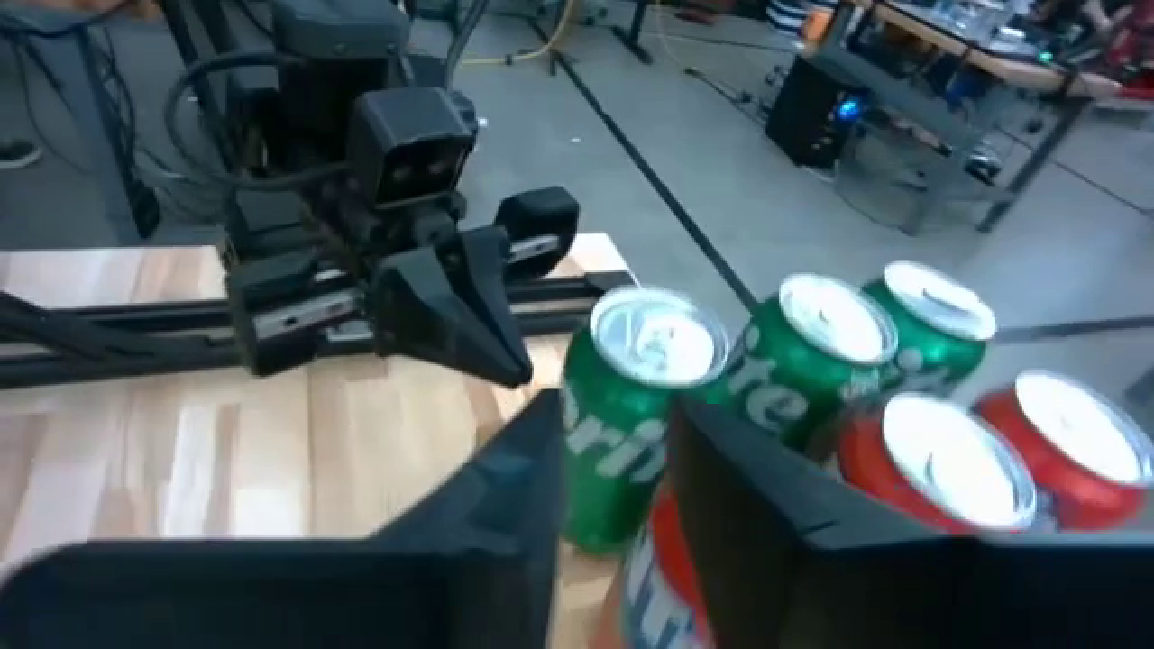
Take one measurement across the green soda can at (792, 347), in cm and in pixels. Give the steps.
Real size ~ 5.7 cm
Opposite edges: (750, 321), (867, 396)
Size in the image = sqrt((867 - 750)**2 + (396 - 321)**2) = 139 px
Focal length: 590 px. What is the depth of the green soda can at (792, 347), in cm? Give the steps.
Distance = focal length * real size / size in the image = 590 * 5.7 / 139 = 24.2 cm
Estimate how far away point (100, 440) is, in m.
0.450
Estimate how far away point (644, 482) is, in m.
0.236
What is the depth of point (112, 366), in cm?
48.4
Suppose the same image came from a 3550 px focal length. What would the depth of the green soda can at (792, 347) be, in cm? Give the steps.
Distance = focal length * real size / size in the image = 3550 * 5.7 / 139 = 145.6 cm
